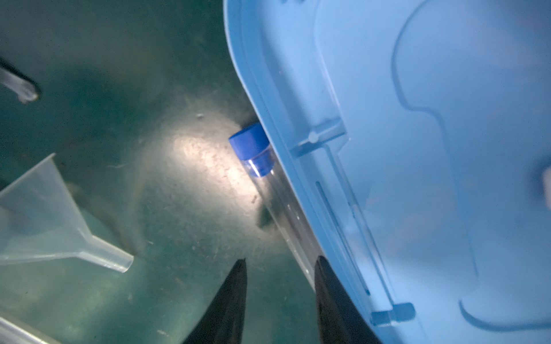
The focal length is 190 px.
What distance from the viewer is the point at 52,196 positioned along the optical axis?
0.370ft

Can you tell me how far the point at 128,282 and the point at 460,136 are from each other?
8.84 inches

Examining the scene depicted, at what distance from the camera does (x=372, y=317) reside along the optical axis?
109 millimetres

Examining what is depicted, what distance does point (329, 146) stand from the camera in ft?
0.277

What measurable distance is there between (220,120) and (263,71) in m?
0.030

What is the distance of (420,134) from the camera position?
0.077m

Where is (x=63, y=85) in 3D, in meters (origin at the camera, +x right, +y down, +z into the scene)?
(-0.110, -0.034, 0.099)

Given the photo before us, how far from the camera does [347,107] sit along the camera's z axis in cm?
7.9

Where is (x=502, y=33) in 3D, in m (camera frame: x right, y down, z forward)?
(0.074, -0.038, 0.063)

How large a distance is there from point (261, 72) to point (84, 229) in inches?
5.53

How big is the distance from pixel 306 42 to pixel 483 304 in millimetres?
145

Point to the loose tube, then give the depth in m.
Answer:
(280, 208), 0.103 m

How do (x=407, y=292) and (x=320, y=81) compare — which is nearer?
(x=320, y=81)

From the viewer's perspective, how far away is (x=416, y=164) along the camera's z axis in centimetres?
8.2

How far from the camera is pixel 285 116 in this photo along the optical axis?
0.084 meters

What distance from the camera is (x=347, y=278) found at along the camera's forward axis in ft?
0.336

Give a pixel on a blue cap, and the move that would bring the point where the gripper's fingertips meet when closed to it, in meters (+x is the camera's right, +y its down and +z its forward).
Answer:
(252, 148), offset (-0.010, -0.054, -0.010)

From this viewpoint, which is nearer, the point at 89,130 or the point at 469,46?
the point at 469,46
